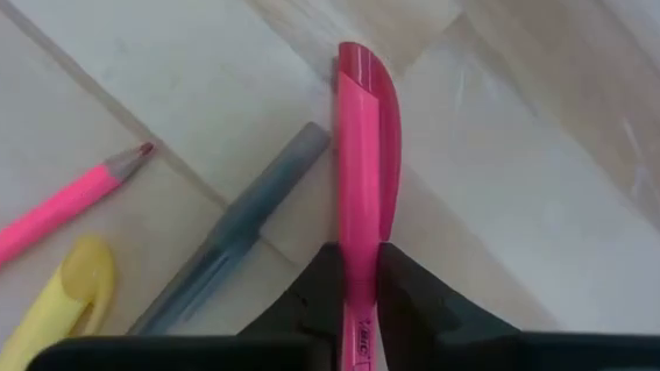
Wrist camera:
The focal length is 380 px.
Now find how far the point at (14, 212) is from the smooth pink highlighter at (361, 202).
8 cm
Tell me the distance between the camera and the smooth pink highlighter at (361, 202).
9 cm
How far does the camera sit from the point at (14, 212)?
9 cm
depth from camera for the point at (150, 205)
9 cm
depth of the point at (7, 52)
8 cm
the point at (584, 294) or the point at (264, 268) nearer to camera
the point at (264, 268)
